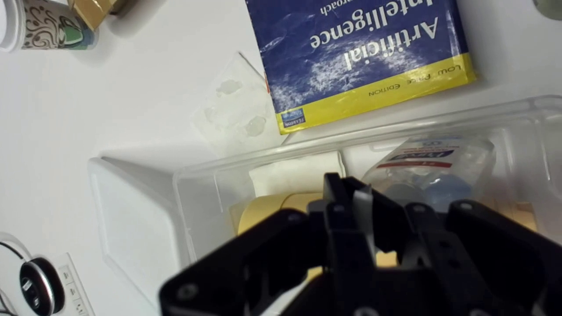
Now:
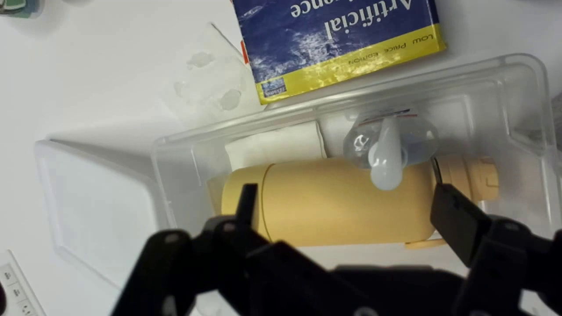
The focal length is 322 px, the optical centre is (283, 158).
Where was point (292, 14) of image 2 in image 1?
[312, 45]
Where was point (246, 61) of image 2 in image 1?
[268, 91]
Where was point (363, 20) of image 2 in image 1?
[384, 50]
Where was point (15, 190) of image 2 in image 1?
[73, 200]
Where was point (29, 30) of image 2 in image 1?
[86, 60]
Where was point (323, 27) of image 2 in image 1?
[342, 58]
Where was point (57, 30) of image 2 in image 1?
[108, 59]
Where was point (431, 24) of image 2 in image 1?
[458, 54]
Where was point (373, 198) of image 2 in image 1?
hidden
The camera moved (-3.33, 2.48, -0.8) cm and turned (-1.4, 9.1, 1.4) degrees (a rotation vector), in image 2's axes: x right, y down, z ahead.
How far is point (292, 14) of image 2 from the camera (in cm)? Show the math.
Match in image 1: (312, 45)
Lens distortion: small
With the camera's turn undone = (312, 45) rotated by (1.4, -9.1, -1.4) degrees = (258, 36)
Disparity in x = 258 - 292 = -34 px
Pixels from centre = 258 - 283 = -25 px
Depth = (focal length * move right - pixels from centre * move ahead) / disparity = (322 * (-3.33) - (-25) * (-0.8)) / (-34) = (-1072.26 - 20) / (-34) = -1092.26 / (-34) = 32.1 cm
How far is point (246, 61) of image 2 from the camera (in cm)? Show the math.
Match in image 1: (268, 91)
Lens distortion: small
With the camera's turn undone = (268, 91) rotated by (1.4, -9.1, -1.4) degrees = (214, 82)
Disparity in x = 214 - 246 = -32 px
Pixels from centre = 214 - 283 = -69 px
Depth = (focal length * move right - pixels from centre * move ahead) / disparity = (322 * (-3.33) - (-69) * (-0.8)) / (-32) = (-1072.26 - 55.2) / (-32) = -1127.46 / (-32) = 35.2 cm
